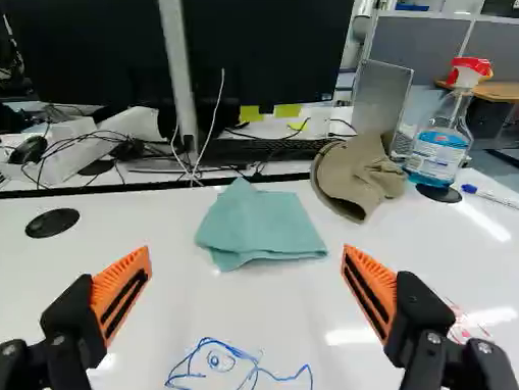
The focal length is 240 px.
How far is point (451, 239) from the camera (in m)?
0.43
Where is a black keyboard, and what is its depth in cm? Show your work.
Location: (235, 151)
Edge pixels: (205, 151), (318, 151)
Span in the image = 318 - 205 = 113 px
True span ≈ 30.9 cm
Depth = focal length · true span / span in the image = 240 · 30.9 / 113 = 65.6 cm
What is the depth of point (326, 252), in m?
0.40
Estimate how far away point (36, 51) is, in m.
0.46
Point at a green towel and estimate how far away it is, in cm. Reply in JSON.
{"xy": [250, 225], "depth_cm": 40.8}
